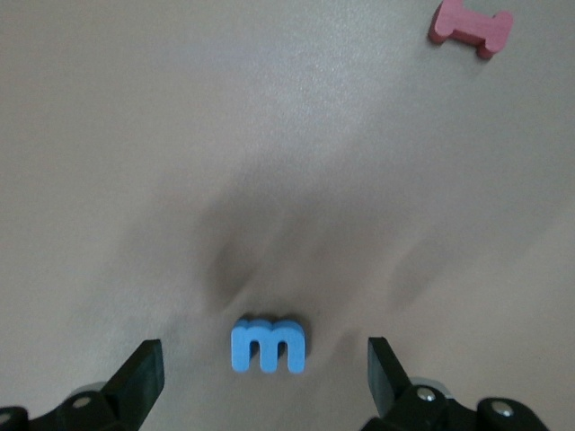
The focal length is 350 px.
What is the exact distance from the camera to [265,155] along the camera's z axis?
168 millimetres

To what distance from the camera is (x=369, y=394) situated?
18.5cm

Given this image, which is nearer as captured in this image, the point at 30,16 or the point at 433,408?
the point at 433,408

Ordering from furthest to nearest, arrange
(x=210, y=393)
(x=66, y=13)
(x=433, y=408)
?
(x=210, y=393) > (x=66, y=13) > (x=433, y=408)

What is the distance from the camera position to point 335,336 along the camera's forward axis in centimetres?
18.0

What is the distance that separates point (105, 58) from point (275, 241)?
119mm

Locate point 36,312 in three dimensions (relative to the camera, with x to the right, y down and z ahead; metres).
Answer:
(-0.133, 0.051, 0.181)

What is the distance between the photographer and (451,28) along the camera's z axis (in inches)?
5.93

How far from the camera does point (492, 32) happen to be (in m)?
0.151

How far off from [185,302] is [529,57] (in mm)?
203

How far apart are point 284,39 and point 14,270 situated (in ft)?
0.587

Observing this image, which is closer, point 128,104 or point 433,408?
point 433,408

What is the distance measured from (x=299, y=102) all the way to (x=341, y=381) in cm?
14.5

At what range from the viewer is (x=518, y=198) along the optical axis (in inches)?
6.61

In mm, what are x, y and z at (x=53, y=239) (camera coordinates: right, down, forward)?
(-120, 11, 175)

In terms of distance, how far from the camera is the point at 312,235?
17.3cm

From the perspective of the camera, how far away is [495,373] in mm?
181
